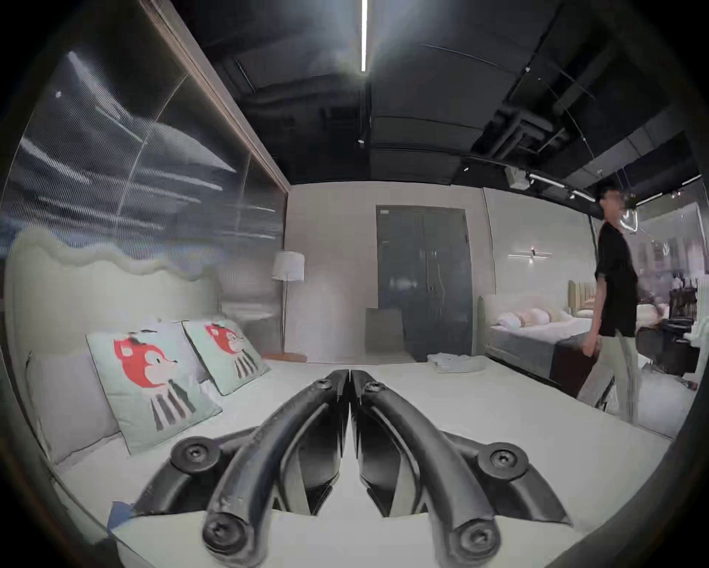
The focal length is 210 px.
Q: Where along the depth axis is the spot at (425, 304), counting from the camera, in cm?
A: 288.1cm.
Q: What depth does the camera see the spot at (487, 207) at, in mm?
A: Roughly 2920mm from the viewpoint.
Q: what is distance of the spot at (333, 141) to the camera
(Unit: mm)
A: Close to 3113mm.
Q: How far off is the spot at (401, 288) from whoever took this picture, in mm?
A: 2911mm.
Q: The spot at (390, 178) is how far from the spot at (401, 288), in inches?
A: Around 67.3in.
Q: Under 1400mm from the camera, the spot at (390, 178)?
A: no
